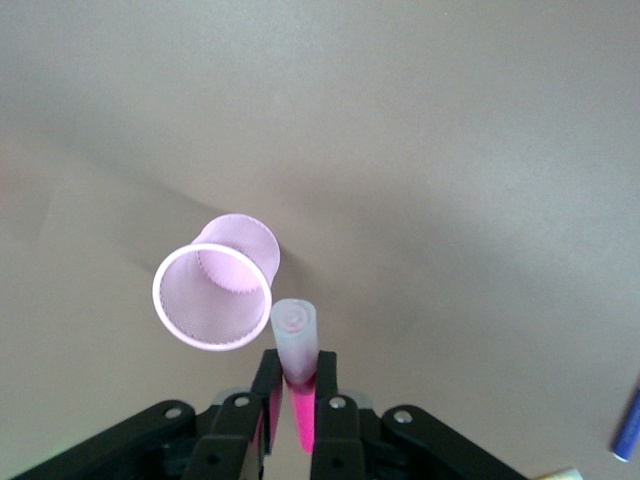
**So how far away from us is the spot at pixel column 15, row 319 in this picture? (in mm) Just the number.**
411

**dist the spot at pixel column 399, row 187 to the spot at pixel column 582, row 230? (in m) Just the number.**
0.18

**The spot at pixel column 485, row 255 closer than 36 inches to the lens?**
yes

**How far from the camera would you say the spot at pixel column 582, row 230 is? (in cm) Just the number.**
37

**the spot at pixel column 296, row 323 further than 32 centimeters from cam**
no

